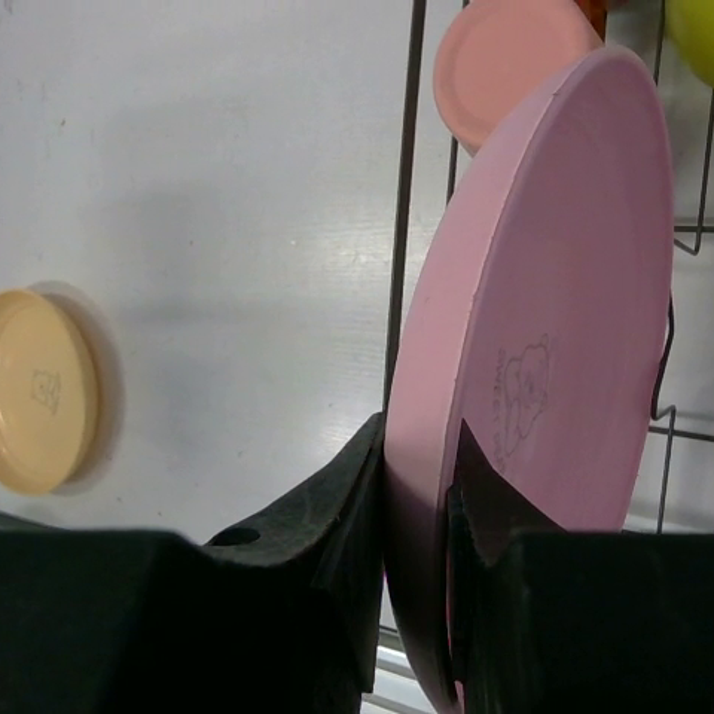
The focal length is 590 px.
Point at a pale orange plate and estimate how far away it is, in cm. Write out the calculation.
Pixel: (29, 372)
Edge pixels: (30, 292), (30, 493)
Size in the image = 493 − 292 = 201 px
Actual size ≈ 19.5 cm
Distance from the camera = focal length × actual size / size in the image = 590 × 19.5 / 201 = 57.2 cm
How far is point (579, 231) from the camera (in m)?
0.199
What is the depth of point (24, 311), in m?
0.569
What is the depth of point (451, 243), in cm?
11.0
